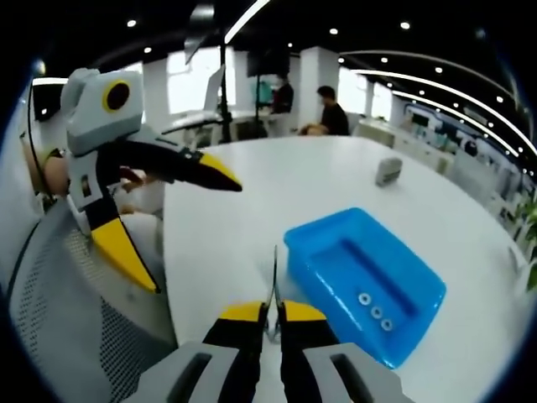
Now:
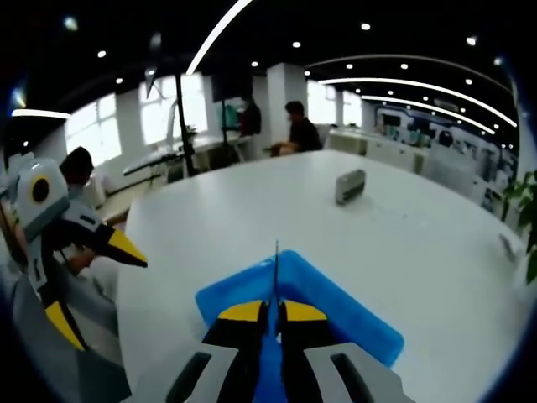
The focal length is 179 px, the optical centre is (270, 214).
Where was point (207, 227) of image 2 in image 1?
[261, 187]
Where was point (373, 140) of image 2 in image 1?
[401, 136]
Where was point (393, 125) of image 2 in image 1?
[421, 125]
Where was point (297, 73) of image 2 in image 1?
[331, 59]
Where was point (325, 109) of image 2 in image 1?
[356, 98]
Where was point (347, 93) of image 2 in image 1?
[378, 86]
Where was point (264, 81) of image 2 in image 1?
[298, 63]
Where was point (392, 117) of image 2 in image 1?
[420, 117]
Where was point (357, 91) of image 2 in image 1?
[389, 86]
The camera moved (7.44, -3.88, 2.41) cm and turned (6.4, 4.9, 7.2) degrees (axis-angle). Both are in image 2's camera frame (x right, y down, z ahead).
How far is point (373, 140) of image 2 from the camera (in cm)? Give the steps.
Match in image 1: (401, 136)
Lens distortion: too large to triangulate
Estimated depth ≈ 203.8 cm
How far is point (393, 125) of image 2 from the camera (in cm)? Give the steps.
Match in image 1: (421, 125)
Lens distortion: too large to triangulate
Estimated depth ≈ 326.8 cm
